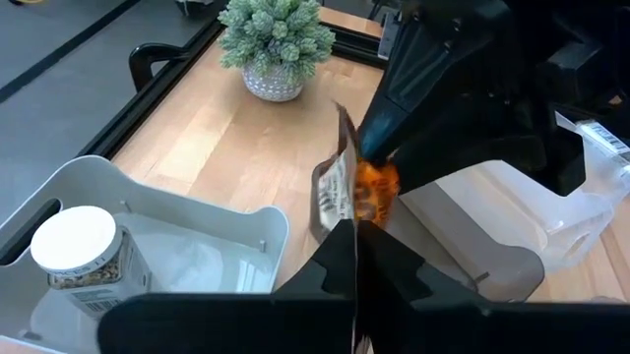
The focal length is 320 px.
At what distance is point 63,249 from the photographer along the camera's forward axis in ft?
0.63

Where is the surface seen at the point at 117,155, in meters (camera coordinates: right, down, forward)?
(-0.236, -0.028, 0.372)

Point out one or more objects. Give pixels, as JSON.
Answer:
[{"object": "sachet", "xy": [346, 198]}]

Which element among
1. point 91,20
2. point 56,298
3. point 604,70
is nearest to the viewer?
point 604,70

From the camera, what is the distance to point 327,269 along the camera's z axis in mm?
70

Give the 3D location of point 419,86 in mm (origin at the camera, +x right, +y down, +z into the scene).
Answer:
(42, -39, 130)

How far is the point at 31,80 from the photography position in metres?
1.55

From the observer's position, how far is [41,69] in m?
1.60

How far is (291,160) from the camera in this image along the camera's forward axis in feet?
1.35

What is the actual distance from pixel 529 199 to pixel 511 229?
0.06 m

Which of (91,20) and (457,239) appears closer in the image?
(457,239)

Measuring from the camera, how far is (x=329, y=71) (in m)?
0.55

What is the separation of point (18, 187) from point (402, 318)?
1621 mm

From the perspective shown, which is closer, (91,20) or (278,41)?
(278,41)

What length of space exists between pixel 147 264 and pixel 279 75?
10.83 inches

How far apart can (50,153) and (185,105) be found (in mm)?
1275

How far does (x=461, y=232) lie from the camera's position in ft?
1.15

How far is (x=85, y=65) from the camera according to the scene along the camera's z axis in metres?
1.68
